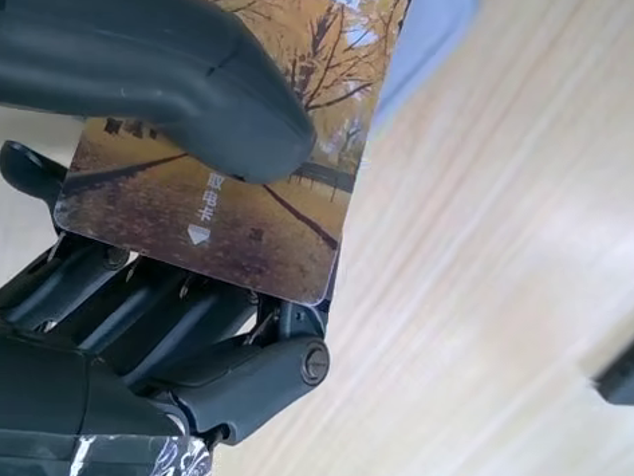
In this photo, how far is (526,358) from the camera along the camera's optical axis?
0.32 metres

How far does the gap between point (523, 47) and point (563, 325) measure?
0.557ft

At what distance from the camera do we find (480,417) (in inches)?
13.87

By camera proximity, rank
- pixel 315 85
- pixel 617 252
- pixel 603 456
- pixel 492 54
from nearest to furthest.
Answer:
1. pixel 315 85
2. pixel 492 54
3. pixel 617 252
4. pixel 603 456

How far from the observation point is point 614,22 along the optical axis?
19.8cm

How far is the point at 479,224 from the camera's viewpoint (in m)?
0.24

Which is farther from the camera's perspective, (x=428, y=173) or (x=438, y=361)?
(x=438, y=361)

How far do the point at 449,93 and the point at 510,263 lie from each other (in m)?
0.10

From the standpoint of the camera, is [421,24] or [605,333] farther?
[605,333]

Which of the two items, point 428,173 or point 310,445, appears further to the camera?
point 310,445

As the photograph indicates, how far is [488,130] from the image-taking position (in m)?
0.21

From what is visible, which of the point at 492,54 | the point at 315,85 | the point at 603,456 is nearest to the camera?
the point at 315,85

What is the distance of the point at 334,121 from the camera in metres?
0.13

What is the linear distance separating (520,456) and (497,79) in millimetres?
292

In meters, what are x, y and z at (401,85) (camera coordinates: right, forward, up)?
(0.023, 0.157, 0.042)

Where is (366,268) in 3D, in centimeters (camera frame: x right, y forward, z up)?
(2.0, 24.3, -1.2)

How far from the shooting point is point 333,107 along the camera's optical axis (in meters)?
0.13

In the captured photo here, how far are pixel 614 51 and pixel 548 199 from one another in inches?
2.50

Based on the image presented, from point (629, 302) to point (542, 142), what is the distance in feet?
0.45

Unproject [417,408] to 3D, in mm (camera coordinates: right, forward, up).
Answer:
(54, 326, -93)

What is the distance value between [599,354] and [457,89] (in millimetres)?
215

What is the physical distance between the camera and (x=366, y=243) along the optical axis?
0.23m

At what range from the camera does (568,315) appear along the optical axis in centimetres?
30.7
